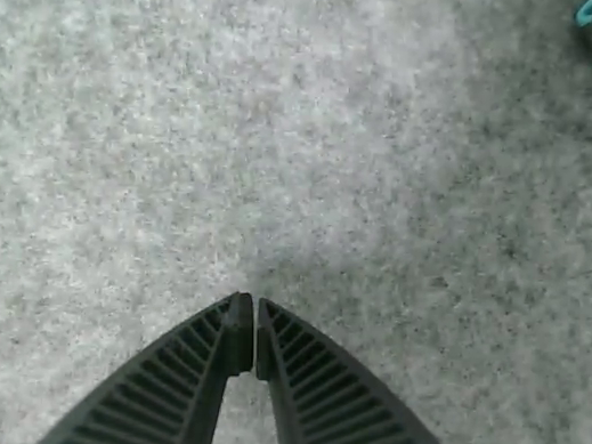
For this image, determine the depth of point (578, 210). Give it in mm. 136 millimetres
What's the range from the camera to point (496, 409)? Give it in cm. 13.2 centimetres
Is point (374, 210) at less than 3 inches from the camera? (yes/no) No
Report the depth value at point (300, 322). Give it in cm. 11.4 centimetres
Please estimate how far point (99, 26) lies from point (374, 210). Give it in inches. 3.6 inches
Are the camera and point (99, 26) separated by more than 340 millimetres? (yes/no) No
